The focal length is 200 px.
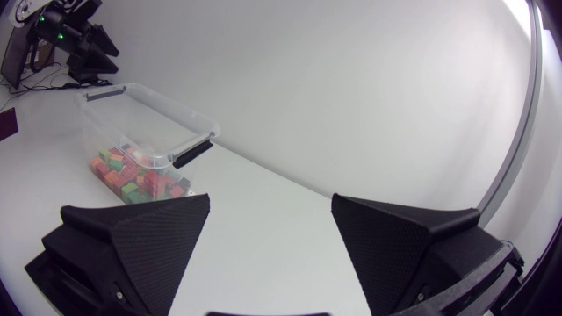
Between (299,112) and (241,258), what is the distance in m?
0.435

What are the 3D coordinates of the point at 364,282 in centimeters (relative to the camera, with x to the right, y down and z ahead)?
(3.9, 5.7, 6.4)

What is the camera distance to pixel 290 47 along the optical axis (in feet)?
1.763

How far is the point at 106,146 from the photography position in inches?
9.88

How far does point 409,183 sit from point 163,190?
722mm

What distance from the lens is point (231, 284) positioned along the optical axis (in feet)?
0.892

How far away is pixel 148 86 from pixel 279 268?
31.56 inches

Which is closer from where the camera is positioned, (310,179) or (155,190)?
(155,190)

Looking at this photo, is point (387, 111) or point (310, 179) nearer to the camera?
point (387, 111)

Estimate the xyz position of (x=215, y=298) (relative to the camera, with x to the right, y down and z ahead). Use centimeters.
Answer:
(-9.0, 23.5, 23.8)

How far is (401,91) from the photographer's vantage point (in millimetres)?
497

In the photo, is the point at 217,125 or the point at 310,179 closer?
the point at 217,125

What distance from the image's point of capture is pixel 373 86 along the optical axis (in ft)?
1.695

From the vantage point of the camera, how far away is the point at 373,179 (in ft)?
1.992

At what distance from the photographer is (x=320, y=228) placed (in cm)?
49.1

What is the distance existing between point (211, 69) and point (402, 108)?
0.629 metres

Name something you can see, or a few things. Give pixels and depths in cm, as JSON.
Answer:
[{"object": "container", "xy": [145, 101], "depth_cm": 39.2}]

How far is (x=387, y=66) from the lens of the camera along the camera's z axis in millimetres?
485
